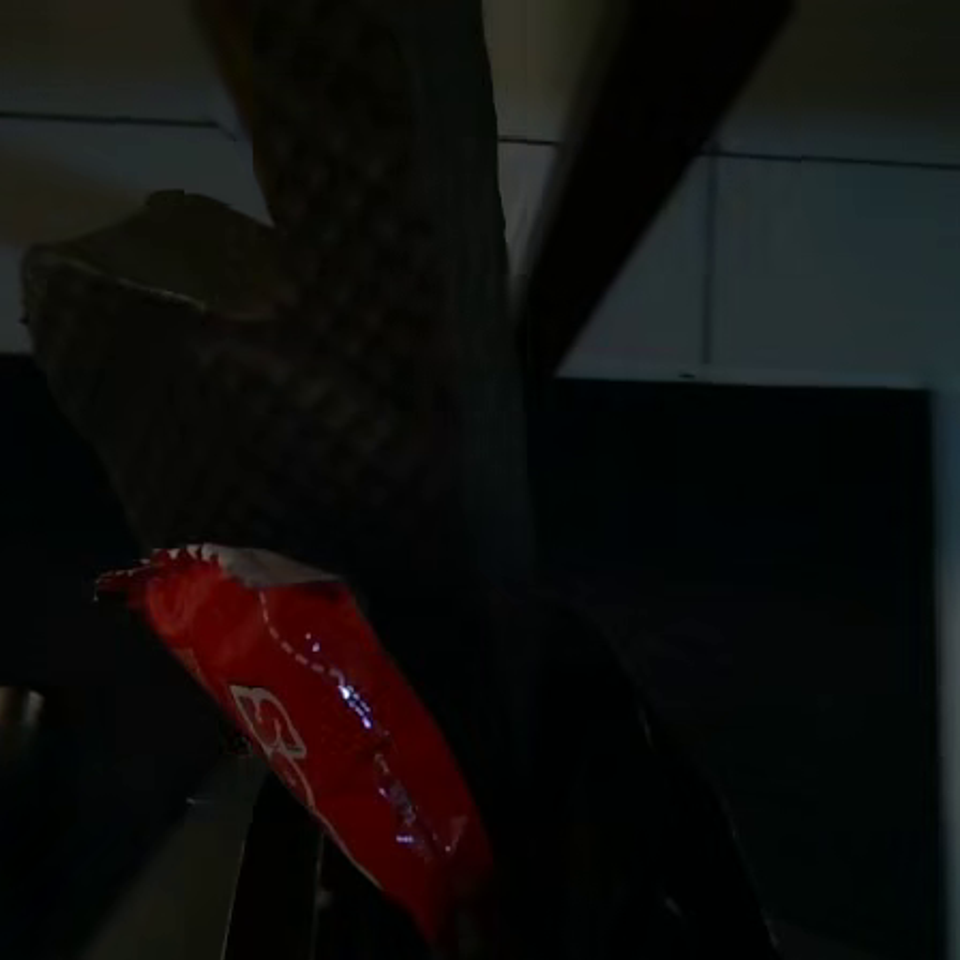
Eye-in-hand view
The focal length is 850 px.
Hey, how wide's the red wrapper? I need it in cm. The red wrapper is approximately 1.1 centimeters in width.
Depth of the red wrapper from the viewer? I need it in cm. The distance from the camera to the red wrapper is 5.7 centimeters.
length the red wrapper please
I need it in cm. Along its longest axis, the red wrapper measures 3.2 centimeters.
